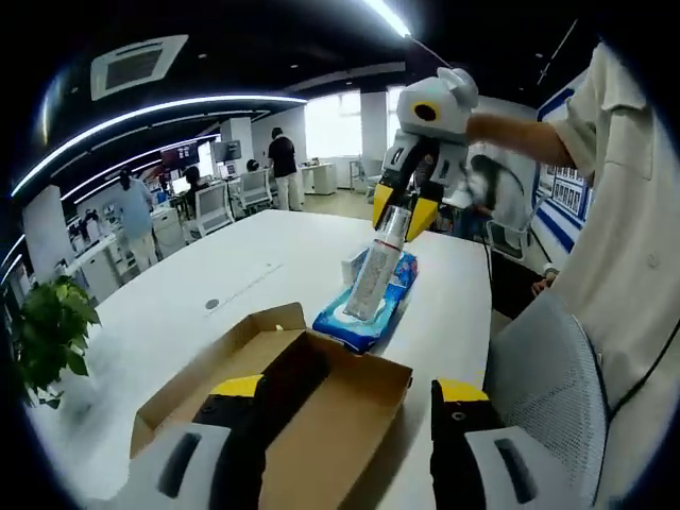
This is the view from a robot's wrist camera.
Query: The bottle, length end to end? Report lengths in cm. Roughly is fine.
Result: Maybe 12 centimeters.
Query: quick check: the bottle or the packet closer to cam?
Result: The bottle is closest.
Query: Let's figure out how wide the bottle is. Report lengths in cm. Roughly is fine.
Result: Around 3 centimeters across.
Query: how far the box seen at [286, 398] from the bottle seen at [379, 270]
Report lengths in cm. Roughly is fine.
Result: Somewhere around 22 centimeters.
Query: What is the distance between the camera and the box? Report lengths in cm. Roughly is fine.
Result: I'd say 28 centimeters.
